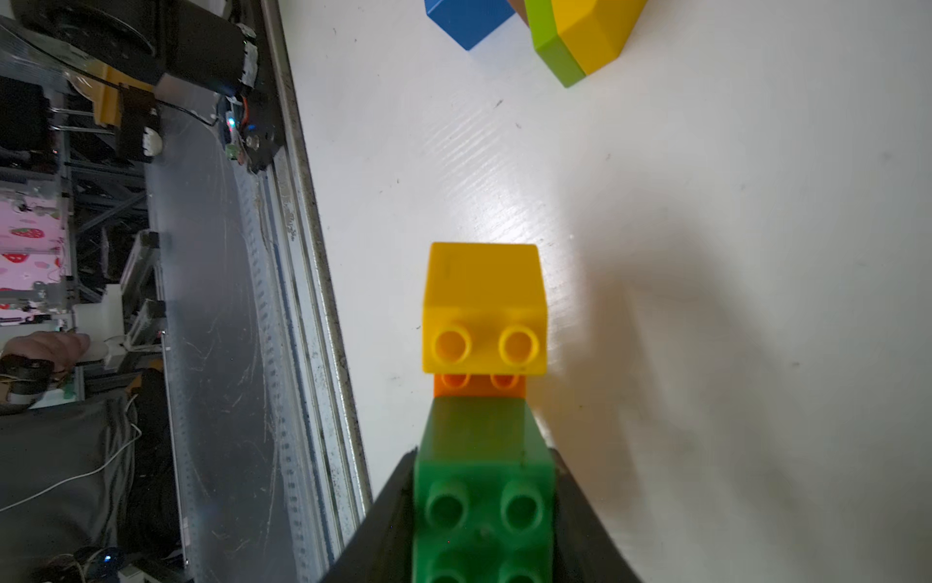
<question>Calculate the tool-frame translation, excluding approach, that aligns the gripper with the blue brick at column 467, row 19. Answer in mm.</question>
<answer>Left: 3 millimeters, up: 125 millimeters</answer>
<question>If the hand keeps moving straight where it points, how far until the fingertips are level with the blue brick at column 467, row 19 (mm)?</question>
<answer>131 millimeters</answer>
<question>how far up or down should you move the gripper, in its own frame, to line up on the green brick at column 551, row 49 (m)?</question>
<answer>Up: 0.108 meters</answer>
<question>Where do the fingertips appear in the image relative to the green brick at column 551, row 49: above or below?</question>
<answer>Below</answer>
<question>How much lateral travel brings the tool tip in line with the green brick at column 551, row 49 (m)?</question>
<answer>Right: 0.030 meters</answer>
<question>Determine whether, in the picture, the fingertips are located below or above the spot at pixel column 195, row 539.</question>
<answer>Above</answer>
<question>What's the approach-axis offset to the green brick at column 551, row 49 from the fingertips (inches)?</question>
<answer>3.4 inches</answer>
